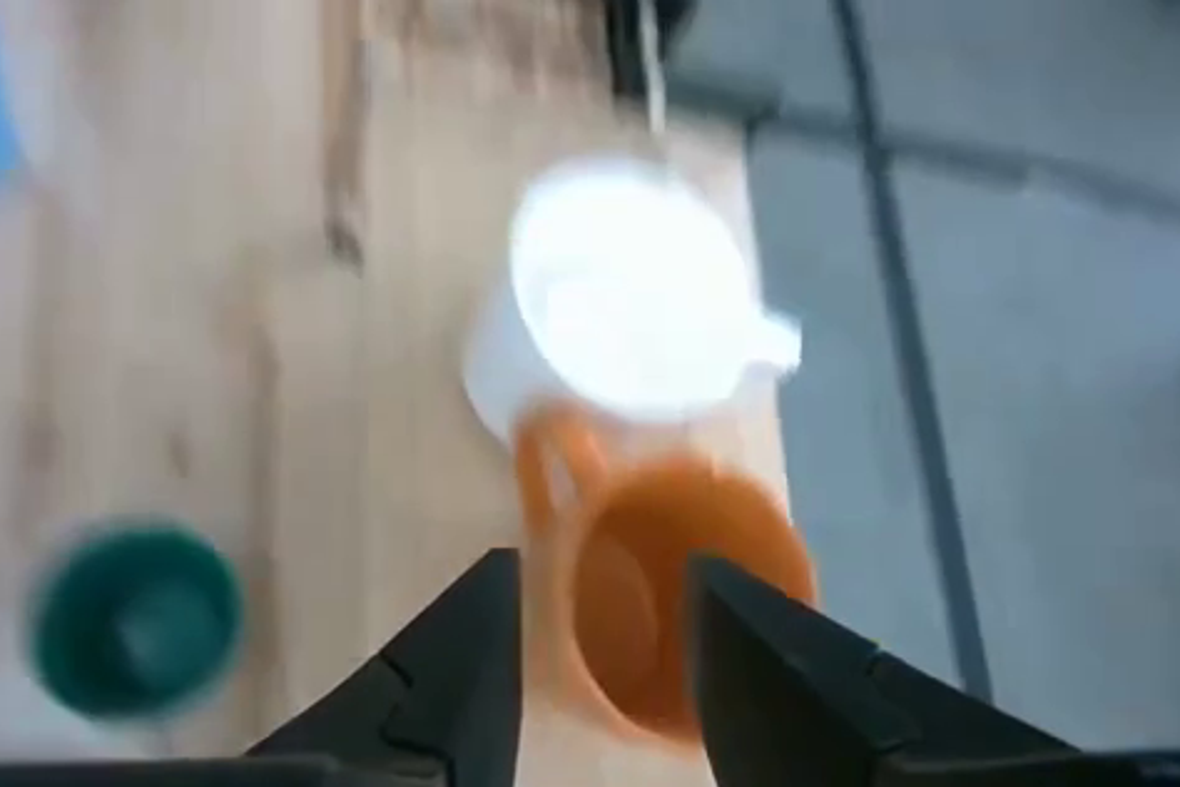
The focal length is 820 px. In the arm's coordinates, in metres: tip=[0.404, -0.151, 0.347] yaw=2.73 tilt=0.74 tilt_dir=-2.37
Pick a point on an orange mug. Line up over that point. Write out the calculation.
Orange mug: pixel (660, 586)
Where the gripper would land: (341, 671)
Gap right in the image ≈ 0.092 m
Gap up in the image ≈ 0.025 m
Image right, in the arm's axes = (cos(yaw), sin(yaw)) = (cos(2.73), sin(2.73)) = (-0.916, 0.400)
Image up, in the arm's axes = (-sin(yaw), cos(yaw)) = (-0.400, -0.916)
Move = gap right * image right + gap up * image up = 0.092 * (-0.916, 0.400) + 0.025 * (-0.400, -0.916) = (-0.094, 0.014) m
New position = tip + move = (0.404, -0.151) + (-0.094, 0.014) = (0.310, -0.137) m
Distance to move = sqrt((-0.094)^2 + 0.014^2) = 0.095 m
Lined up already (within 0.02 m)? 0.095 >= 0.02, so no
